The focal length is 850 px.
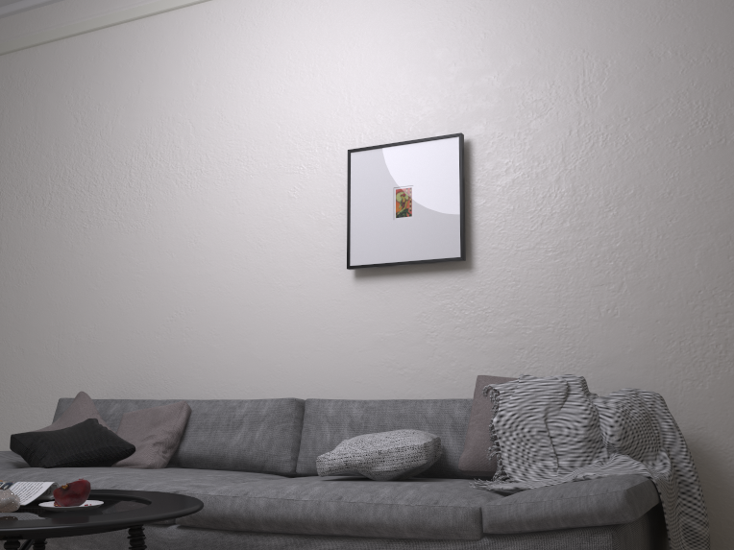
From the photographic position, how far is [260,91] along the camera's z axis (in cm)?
441

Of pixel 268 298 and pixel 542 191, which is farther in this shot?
pixel 268 298

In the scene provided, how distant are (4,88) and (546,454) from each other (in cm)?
415

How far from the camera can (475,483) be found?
2.73 meters

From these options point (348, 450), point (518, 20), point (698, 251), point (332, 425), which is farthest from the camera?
point (518, 20)

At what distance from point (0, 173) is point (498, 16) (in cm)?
320

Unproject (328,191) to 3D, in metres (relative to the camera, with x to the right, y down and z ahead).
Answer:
(-0.19, -0.41, 4.14)

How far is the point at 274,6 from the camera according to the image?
175 inches

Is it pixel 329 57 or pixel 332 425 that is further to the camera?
pixel 329 57

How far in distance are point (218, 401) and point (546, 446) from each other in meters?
1.60

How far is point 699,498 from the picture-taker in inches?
114

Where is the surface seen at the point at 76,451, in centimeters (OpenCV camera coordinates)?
(-122, 74, 357)

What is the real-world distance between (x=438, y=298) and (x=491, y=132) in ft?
2.54

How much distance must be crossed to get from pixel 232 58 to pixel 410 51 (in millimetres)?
1049

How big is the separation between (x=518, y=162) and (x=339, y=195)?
89 centimetres

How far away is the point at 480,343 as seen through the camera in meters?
3.68

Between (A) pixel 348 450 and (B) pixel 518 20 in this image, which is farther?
(B) pixel 518 20

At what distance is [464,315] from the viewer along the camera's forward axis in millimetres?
3735

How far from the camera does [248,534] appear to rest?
275cm

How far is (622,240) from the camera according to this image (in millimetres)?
3474

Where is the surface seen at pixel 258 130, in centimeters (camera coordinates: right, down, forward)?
(-56, -75, 438)

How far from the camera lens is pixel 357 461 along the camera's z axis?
2942 mm

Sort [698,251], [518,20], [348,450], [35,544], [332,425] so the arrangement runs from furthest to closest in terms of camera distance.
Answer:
[518,20] > [332,425] > [698,251] > [348,450] > [35,544]
